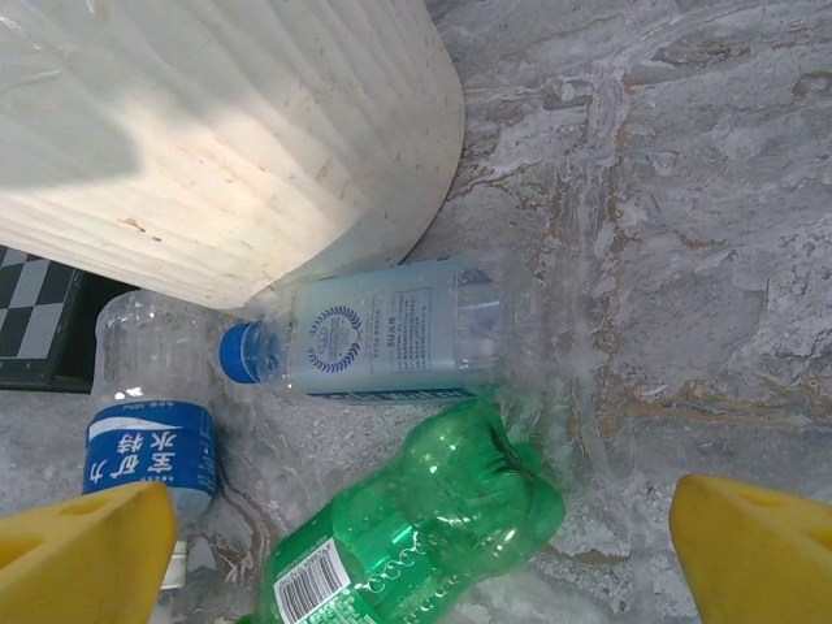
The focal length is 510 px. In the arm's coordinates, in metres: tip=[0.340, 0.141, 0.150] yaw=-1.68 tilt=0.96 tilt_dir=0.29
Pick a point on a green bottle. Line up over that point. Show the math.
Green bottle: at (429, 507)
Going straight down, the gripper lands at: (568, 516)
Gap right in the image ~ -0.040 m
Gap up in the image ~ 0.004 m
Image right, in the arm's axes = (cos(yaw), sin(yaw)) = (cos(-1.68), sin(-1.68)) = (-0.109, -0.994)
Image up, in the arm's axes = (-sin(yaw), cos(yaw)) = (0.994, -0.109)
Move = gap right * image right + gap up * image up = -0.040 * (-0.109, -0.994) + 0.004 * (0.994, -0.109) = (0.008, 0.039) m
New position = tip + move = (0.340, 0.141) + (0.008, 0.039) = (0.348, 0.180) m
Length of the move = sqrt(0.008**2 + 0.039**2) = 0.040 m
Lined up before moving (within 0.02 m)? 0.040 >= 0.02, so no
